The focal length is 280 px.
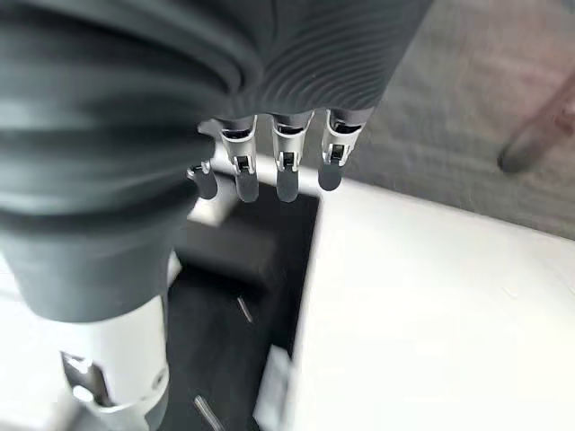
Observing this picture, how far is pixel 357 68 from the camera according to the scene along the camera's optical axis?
0.07 m

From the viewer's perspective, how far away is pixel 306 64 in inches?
2.72

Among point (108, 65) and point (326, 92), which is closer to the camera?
point (108, 65)

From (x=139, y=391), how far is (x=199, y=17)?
87 mm

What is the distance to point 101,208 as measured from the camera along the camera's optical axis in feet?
0.16

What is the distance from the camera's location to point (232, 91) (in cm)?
6.3

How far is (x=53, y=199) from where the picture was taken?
4.4 centimetres

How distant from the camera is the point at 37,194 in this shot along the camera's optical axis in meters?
0.04

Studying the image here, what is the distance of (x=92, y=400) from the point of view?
0.235ft

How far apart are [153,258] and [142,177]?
1.9 cm

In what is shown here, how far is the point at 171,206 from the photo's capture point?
57 millimetres

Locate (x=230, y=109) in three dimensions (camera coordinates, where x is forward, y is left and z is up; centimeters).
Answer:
(7.8, 1.2, 3.3)

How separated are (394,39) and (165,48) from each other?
5.5cm

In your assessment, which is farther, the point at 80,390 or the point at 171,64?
the point at 80,390

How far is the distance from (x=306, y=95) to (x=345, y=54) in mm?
15

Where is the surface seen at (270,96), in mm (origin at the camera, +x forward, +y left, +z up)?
(77, 1, 37)

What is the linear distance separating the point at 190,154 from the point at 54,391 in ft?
0.73

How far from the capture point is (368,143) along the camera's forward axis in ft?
2.21

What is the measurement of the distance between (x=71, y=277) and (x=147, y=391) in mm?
46

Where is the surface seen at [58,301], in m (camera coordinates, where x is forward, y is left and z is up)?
(0.053, 0.040, -0.013)
